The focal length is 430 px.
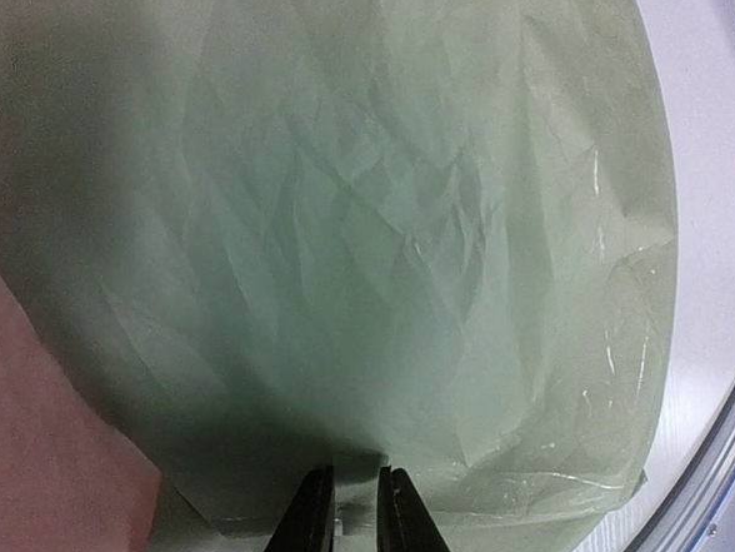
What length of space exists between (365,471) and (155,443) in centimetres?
5.1

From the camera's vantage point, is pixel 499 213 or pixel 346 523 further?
pixel 499 213

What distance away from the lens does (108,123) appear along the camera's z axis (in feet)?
0.23

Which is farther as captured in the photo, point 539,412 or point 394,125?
point 539,412

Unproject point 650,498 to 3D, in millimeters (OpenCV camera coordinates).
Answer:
(154, 122, 175)

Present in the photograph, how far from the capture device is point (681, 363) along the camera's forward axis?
17.3 cm

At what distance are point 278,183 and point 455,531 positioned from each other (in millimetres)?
110

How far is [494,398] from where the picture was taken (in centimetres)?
11.4

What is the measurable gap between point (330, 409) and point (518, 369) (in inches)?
2.28

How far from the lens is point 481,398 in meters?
0.11

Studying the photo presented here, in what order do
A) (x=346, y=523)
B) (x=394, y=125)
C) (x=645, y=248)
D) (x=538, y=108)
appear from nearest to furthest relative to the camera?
(x=346, y=523)
(x=394, y=125)
(x=538, y=108)
(x=645, y=248)

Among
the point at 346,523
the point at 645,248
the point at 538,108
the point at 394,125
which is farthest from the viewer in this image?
the point at 645,248

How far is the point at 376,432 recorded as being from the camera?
9.9 centimetres

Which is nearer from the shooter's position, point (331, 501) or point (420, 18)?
point (331, 501)

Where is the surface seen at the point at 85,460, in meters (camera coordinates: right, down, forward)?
(-0.058, 0.038, 0.069)

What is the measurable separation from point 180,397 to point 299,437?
0.03 meters

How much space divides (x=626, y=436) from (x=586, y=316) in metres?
0.07

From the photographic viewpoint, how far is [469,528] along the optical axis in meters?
0.11

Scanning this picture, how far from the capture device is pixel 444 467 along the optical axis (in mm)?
108

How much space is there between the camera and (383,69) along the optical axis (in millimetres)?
96

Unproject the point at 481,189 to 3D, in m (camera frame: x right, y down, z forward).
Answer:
(0.030, -0.023, 0.109)

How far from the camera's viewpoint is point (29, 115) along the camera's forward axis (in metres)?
0.06

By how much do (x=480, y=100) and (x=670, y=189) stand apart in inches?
4.71
